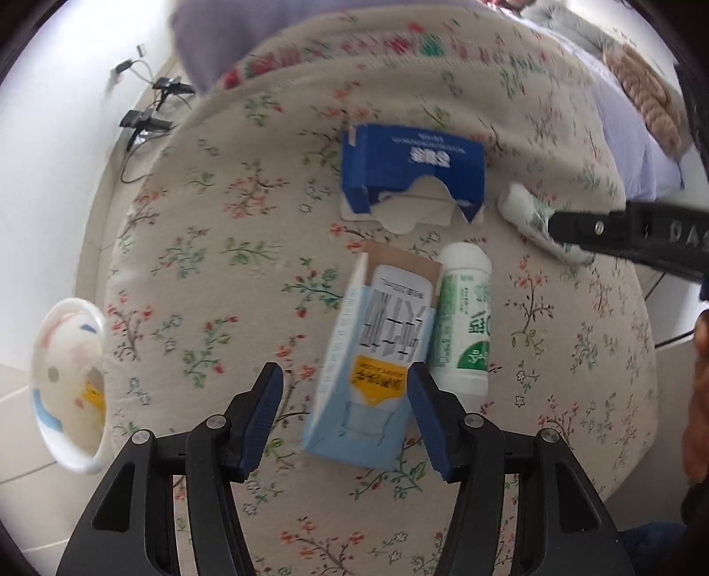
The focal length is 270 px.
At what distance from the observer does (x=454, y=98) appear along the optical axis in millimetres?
155

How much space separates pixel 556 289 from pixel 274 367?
246 mm

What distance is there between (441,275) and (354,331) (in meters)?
0.06

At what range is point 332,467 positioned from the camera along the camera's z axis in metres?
0.15

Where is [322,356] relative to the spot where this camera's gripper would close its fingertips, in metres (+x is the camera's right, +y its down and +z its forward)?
(-0.015, 0.003, 0.042)

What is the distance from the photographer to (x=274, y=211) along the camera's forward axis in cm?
20.7

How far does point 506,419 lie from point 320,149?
0.26 meters

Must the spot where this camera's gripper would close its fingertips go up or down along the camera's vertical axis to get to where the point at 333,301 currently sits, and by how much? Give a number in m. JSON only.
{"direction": "up", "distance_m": 0.033}

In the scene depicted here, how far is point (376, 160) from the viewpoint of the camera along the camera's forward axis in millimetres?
166

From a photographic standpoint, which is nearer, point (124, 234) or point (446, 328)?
point (446, 328)

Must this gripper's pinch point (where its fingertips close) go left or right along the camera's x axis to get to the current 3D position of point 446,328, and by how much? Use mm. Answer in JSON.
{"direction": "right", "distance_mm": 57}

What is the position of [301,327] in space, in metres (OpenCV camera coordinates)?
(-0.030, 0.019, 0.178)

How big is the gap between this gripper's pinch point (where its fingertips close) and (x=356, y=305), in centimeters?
3.5

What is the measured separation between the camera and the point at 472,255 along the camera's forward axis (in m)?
0.16

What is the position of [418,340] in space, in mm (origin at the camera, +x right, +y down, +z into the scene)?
(39, 23, 143)

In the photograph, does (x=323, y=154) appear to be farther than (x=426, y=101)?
Yes

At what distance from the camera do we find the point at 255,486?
0.14 m

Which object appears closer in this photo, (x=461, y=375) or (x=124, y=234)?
(x=461, y=375)

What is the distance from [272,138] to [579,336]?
1.063 feet

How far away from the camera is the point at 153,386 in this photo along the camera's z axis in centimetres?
15.6

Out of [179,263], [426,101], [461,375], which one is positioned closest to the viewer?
[461,375]

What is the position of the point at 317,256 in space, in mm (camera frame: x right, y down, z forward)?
(-22, -30, 195)

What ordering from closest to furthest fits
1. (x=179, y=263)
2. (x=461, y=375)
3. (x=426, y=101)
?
(x=461, y=375)
(x=426, y=101)
(x=179, y=263)

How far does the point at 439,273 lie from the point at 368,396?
0.268ft

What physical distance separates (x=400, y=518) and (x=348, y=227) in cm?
21.6

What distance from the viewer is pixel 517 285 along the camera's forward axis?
0.647ft

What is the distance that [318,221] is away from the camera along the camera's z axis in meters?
0.20
